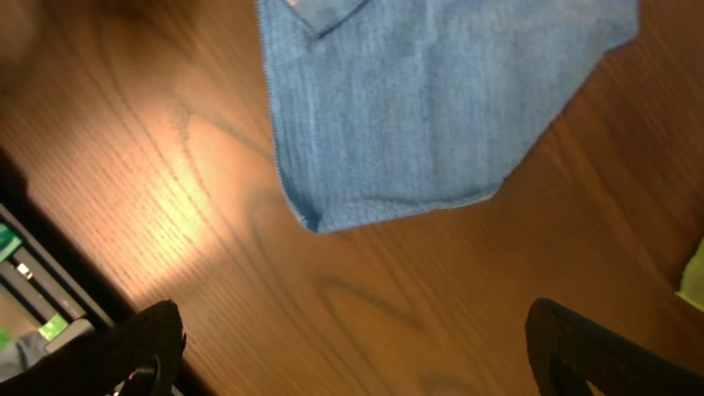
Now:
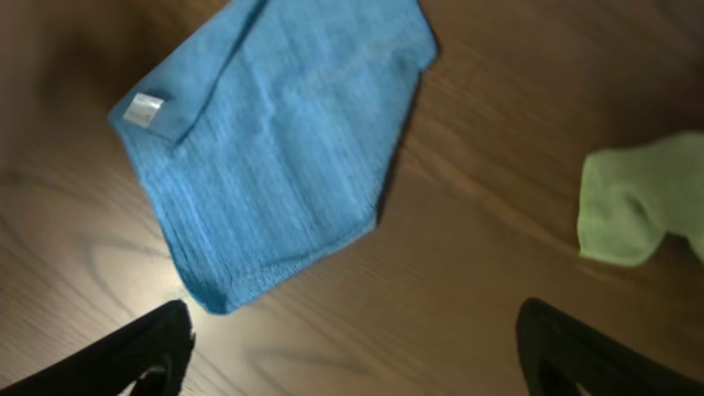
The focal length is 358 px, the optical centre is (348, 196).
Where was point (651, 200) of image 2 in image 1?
out of view
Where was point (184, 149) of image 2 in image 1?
[323, 45]
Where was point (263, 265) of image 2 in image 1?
[366, 197]
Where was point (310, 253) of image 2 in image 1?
[419, 202]
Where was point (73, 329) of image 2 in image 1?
[147, 194]
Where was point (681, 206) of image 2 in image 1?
out of view
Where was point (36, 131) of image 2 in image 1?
out of view
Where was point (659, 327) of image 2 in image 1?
out of view
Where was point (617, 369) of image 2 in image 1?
on the gripper
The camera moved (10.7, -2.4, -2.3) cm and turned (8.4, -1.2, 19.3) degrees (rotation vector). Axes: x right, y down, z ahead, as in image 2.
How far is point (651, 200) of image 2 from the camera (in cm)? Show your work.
Same point in image 1: out of view, so can't triangulate
Depth by eye ≈ 28.3 cm
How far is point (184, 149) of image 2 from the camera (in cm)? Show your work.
Same point in image 1: (323, 45)
Lens distortion: small
Without the rotation = (323, 45) rotated by (-8.4, 1.2, -19.3) degrees = (294, 117)
Parallax in x = 294 − 184 = 110 px
Pixels from centre = 294 − 348 = -54 px
Depth = (focal length × move right − pixels from centre × move ahead) ÷ parallax = (358 × 10.7 − (-54) × (-2.3)) ÷ 110 = (3830.6 − 124.2) ÷ 110 = 3706.4 ÷ 110 = 33.7 cm
